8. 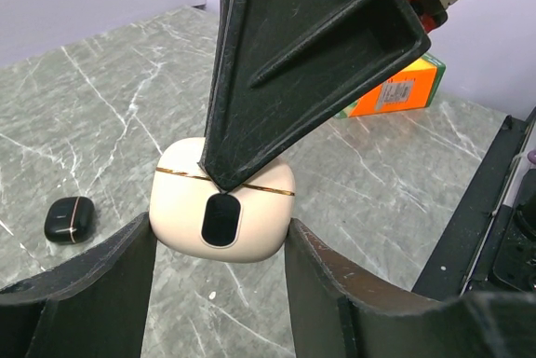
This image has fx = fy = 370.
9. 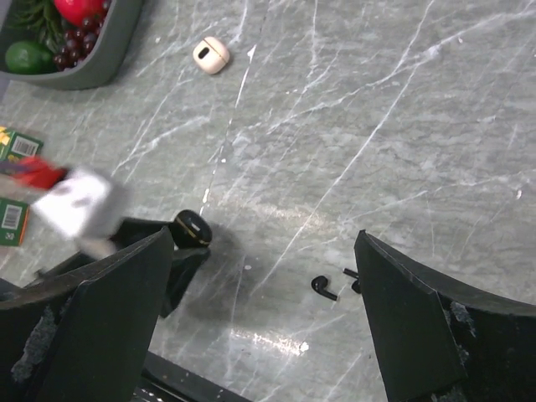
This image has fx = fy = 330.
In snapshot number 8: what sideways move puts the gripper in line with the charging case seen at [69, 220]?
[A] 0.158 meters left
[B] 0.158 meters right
[A] 0.158 meters left
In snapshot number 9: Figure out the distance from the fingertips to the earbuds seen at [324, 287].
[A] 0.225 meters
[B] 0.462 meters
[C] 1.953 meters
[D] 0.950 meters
[A] 0.225 meters
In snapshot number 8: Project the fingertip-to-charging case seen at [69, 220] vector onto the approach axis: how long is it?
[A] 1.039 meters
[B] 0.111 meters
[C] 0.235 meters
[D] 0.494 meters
[B] 0.111 meters
